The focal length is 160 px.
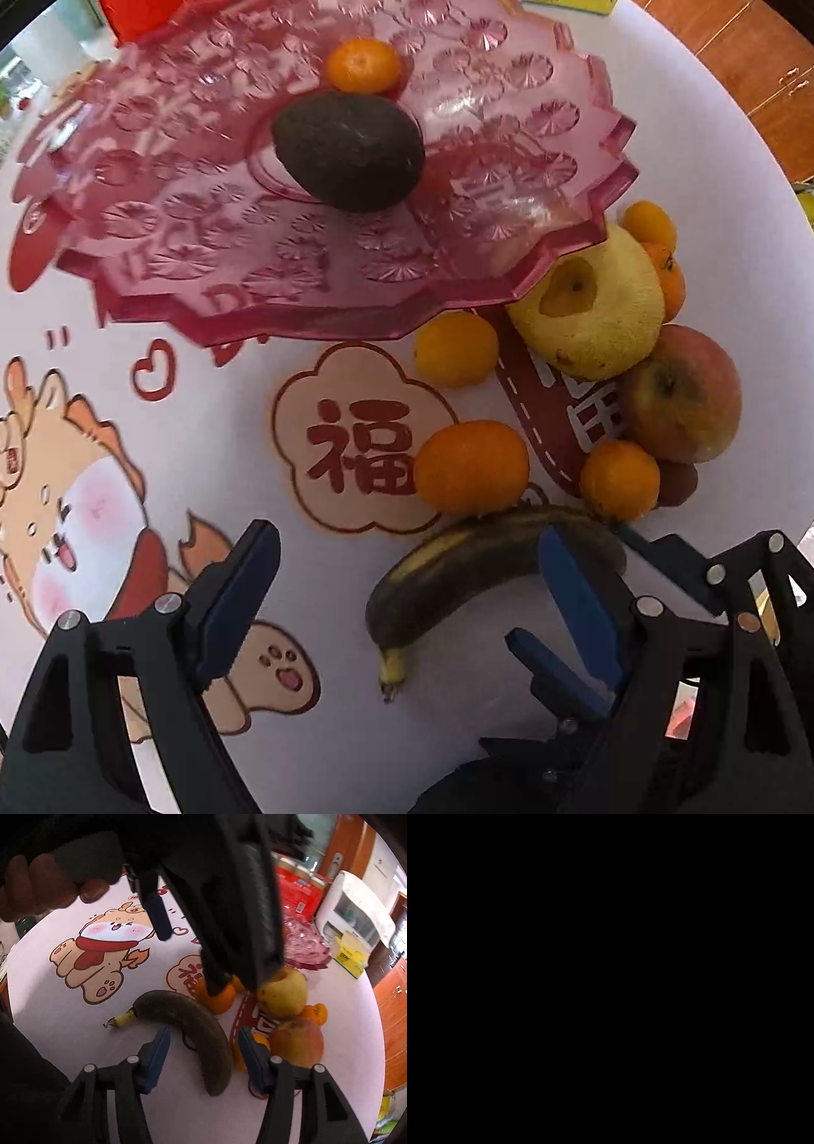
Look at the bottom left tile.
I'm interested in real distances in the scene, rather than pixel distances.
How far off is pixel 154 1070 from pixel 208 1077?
0.07m

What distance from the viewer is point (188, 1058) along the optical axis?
5.98 inches

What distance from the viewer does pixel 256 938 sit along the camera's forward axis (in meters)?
0.05

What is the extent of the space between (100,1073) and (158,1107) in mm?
89

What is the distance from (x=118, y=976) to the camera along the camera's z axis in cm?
19.3

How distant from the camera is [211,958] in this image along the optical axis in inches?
3.17

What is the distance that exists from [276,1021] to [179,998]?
0.448 feet

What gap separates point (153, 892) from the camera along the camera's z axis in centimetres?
11.5

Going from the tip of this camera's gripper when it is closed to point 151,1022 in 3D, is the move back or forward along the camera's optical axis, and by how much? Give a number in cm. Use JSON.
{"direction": "forward", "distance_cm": 3.8}

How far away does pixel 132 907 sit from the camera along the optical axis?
30.8 cm

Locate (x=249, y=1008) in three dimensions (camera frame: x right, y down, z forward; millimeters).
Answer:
(60, 26, 201)

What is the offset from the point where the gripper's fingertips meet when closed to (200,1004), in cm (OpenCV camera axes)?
(-0.5, -2.0, 2.7)

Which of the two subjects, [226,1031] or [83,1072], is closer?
[83,1072]

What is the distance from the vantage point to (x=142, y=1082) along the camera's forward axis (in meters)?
0.06

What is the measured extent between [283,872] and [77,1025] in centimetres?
64.1

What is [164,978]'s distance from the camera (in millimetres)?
205

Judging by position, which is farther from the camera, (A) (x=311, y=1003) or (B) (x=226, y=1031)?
(A) (x=311, y=1003)

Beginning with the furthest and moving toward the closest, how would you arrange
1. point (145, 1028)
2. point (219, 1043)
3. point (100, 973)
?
point (100, 973) > point (145, 1028) > point (219, 1043)

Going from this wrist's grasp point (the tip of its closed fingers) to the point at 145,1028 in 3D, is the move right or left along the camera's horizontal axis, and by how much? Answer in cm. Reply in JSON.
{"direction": "left", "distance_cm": 6.6}

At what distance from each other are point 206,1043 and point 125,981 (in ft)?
0.44

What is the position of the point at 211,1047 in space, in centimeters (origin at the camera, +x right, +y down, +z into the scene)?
(0.7, 5.4, 13.5)

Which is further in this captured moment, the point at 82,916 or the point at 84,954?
the point at 82,916

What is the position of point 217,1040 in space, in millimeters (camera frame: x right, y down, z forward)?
(12, 48, 138)

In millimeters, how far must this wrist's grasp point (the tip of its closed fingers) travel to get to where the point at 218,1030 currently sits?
20

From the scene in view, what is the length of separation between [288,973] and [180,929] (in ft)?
0.67

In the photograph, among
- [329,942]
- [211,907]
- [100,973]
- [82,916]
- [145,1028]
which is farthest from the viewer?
[329,942]

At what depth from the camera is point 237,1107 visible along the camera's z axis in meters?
0.13
